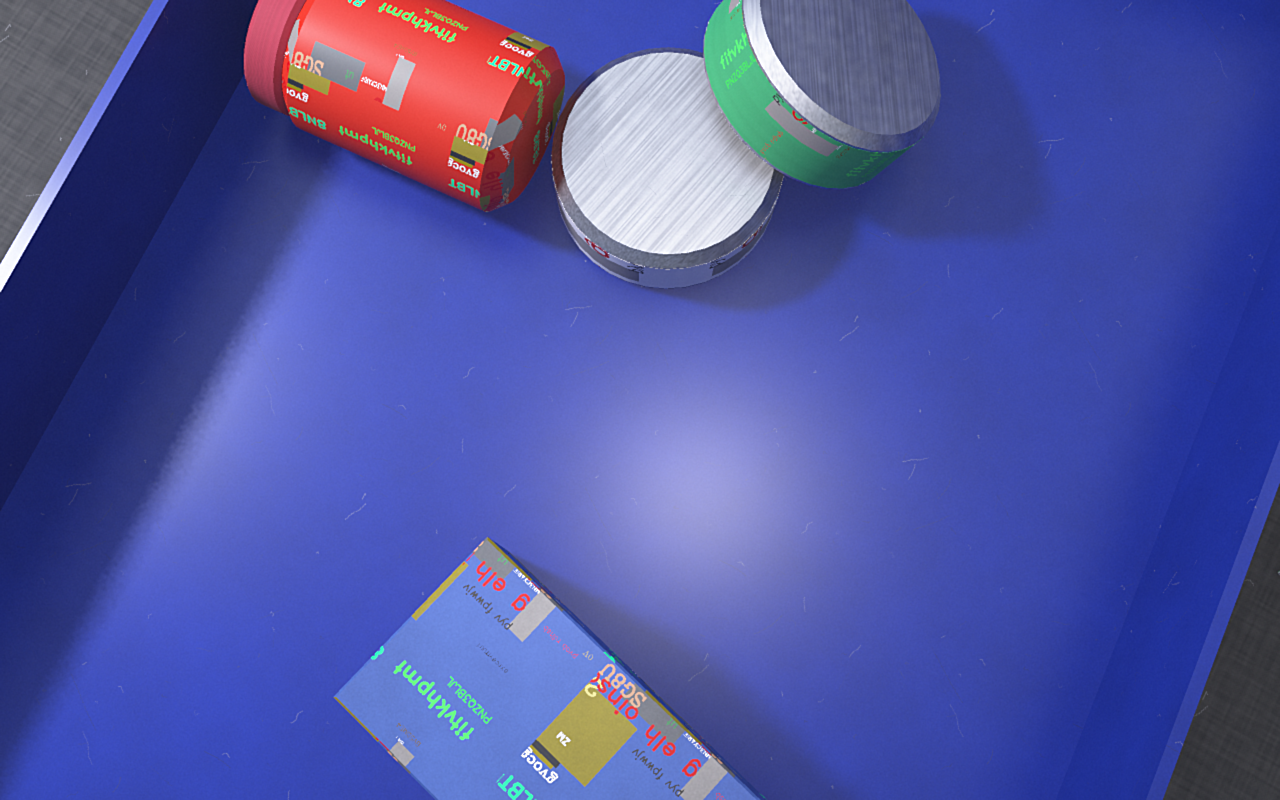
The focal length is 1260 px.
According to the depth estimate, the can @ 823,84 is 42.6 centimetres from the camera.
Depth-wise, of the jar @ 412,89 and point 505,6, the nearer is the jar @ 412,89.
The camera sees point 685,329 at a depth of 47.9 centimetres.
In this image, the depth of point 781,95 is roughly 42.1 centimetres.
